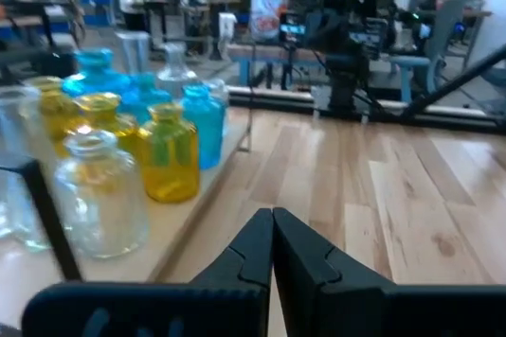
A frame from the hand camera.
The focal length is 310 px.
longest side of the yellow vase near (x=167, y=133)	4.0 inches
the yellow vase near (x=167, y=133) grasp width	2.3 inches
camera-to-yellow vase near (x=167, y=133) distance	11.7 inches
